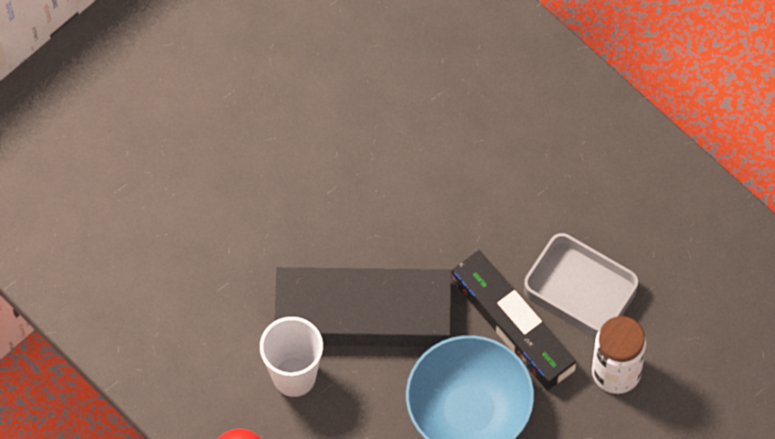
Estimate, in the real 3D scene, the distance from the cup at (291,355) to the jar at (619,355).
A) 0.43 metres
B) 0.20 metres

A

How far away does the box at (367,305) sit from the point where this was shot?
A) 4.27 metres
B) 2.38 metres

A

7 metres: is the spot at (677,273) farther than that from the camera?
A) Yes
B) No

B

What's the straight distance from the box at (367,305) over to the spot at (374,289)?
A) 0.02 metres
B) 0.01 metres
C) 0.04 metres

A

depth of the jar at (619,355)
A) 2.63 metres
B) 1.67 metres
C) 4.15 metres

C

How far from the spot at (677,273) is the spot at (590,59)?
A) 0.64 metres
B) 0.32 metres
C) 0.16 metres
D) 0.08 metres

B

Report the depth value at the cup at (291,355).
A) 4.28 metres
B) 8.17 metres

A

The spot at (496,435) is less than 10 metres from camera, true?
A) Yes
B) No

A

